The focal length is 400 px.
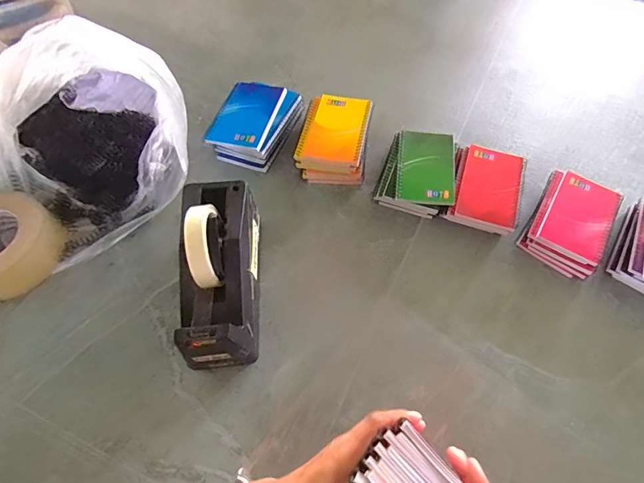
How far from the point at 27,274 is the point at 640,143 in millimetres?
940

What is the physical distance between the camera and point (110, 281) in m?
0.546

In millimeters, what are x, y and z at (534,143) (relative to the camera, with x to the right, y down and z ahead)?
(355, -163, 624)

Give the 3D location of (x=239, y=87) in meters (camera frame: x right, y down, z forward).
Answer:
(-0.131, -0.251, 0.661)

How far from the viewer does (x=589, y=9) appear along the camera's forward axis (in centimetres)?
83.9

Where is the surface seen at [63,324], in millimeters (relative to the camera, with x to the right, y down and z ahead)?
(-315, 102, 524)

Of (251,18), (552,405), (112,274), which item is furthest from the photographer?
(251,18)

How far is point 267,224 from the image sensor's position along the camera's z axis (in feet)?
1.865

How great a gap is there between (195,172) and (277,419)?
1.216 ft

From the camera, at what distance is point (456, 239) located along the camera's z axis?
0.539m

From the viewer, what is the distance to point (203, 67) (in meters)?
0.772

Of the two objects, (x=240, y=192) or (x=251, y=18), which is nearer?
(x=240, y=192)

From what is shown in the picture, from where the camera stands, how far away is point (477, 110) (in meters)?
0.673

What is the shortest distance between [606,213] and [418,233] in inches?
10.08

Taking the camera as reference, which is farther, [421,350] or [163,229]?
[163,229]

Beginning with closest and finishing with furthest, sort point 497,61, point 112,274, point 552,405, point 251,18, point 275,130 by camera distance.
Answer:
point 552,405 → point 112,274 → point 275,130 → point 497,61 → point 251,18

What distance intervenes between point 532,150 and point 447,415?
441mm

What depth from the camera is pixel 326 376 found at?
1.509ft

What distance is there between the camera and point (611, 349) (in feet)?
1.463

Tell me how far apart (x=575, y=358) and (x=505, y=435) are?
0.421 feet

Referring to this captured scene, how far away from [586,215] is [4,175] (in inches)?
31.44

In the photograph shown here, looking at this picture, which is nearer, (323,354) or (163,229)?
(323,354)

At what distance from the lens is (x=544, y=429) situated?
1.341 feet
